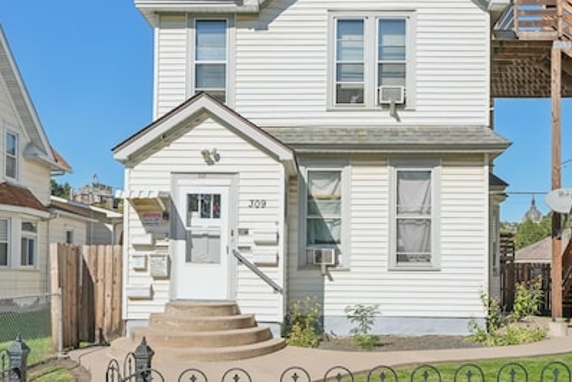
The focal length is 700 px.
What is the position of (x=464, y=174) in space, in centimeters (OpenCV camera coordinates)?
(354, -33, 1373)

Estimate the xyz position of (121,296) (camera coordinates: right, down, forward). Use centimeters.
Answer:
(-308, 197, 1341)

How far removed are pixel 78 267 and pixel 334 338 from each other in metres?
4.99

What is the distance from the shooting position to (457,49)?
46.8 feet

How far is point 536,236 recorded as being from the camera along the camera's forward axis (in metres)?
48.1

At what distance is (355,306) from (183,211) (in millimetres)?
3872

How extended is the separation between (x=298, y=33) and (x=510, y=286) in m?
11.1

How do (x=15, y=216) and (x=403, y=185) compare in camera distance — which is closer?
(x=403, y=185)

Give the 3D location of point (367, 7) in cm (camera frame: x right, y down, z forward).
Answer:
(170, -385, 1444)

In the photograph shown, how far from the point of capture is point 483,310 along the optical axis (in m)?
13.6

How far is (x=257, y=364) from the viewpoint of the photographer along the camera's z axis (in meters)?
10.7

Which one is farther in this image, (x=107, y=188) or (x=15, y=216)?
(x=107, y=188)

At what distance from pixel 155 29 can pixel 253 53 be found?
2.20 metres

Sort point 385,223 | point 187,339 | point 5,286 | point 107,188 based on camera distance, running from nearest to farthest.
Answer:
point 187,339 → point 385,223 → point 5,286 → point 107,188

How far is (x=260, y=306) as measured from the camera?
12.8m

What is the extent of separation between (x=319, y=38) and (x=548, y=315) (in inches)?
407

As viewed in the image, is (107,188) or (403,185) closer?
(403,185)

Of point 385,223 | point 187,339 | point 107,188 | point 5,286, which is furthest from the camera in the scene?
point 107,188

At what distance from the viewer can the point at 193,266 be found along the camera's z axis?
12941 millimetres

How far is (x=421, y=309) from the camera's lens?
45.3 ft

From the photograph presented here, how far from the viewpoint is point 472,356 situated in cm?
1068

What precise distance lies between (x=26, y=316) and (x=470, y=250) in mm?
11564

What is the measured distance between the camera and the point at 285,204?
13121 mm
